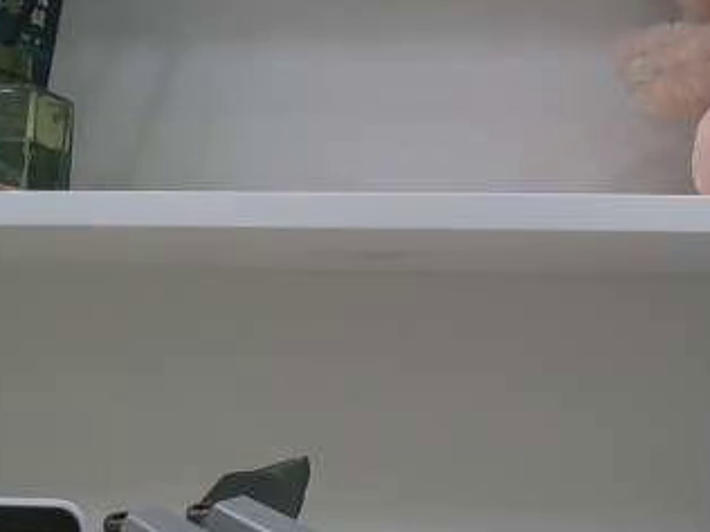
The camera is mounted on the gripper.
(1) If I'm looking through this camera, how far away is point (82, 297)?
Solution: 71.9 cm from the camera.
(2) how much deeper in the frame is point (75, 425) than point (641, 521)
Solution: The gap is 9.6 cm.
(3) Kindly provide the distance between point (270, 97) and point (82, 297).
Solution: ~21.5 cm
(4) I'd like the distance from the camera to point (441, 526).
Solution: 64.5 cm from the camera.
